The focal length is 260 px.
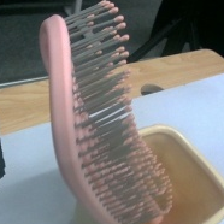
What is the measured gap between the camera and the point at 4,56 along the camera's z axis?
1.359 m

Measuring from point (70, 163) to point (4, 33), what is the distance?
1617mm

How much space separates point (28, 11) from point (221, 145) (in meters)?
1.675

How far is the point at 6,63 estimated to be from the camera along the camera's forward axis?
1326 mm

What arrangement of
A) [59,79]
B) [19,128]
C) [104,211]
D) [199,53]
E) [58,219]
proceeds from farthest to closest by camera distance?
[199,53], [19,128], [58,219], [104,211], [59,79]

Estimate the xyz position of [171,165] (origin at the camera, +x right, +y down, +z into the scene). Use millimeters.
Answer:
(50, 45, 220)

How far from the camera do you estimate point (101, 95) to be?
8.6 cm

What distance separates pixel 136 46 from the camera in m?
1.710

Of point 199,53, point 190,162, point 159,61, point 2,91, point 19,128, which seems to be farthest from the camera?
point 199,53

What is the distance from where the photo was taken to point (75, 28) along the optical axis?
0.086 metres

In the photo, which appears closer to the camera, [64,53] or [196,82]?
[64,53]

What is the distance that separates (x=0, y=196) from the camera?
0.248m

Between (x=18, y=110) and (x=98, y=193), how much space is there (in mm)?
279

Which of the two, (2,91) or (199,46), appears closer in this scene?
(2,91)

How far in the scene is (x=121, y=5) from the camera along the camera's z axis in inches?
82.11

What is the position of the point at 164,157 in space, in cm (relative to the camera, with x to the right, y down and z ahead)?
(4.4, 3.8, 22.3)

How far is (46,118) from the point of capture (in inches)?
13.44

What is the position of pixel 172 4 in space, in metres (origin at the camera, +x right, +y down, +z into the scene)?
(0.320, -0.569, 1.395)

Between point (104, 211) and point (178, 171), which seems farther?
point (178, 171)

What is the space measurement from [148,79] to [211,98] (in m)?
0.110

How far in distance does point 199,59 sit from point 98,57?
0.523 metres

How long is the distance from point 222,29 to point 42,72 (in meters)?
0.946

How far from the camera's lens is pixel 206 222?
15.8cm
